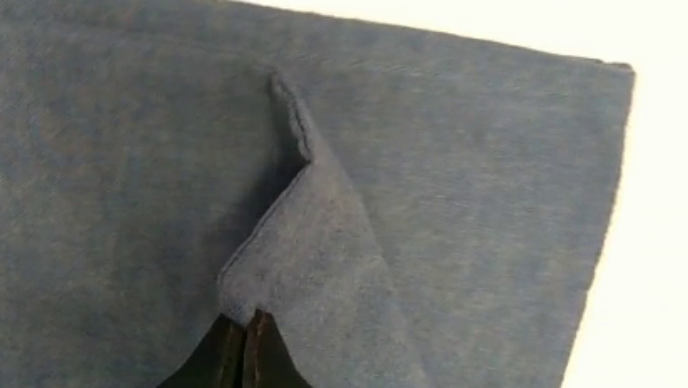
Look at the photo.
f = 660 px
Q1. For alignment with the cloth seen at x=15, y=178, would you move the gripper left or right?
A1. Left.

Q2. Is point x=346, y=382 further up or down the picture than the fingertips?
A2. Down.

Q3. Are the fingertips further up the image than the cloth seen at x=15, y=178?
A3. No.

